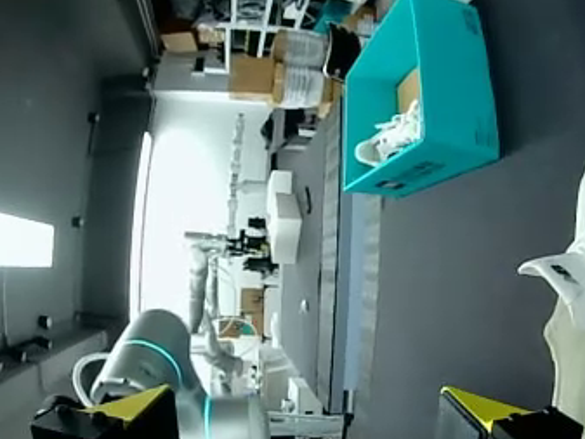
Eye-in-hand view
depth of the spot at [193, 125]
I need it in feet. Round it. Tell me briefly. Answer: About 16 ft.
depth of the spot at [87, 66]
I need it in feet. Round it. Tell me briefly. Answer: About 13 ft.
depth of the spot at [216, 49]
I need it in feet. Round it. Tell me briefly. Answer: About 16 ft.
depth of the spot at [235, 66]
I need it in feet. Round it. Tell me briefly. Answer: About 9 ft.
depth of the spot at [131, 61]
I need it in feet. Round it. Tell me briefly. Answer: About 15 ft.
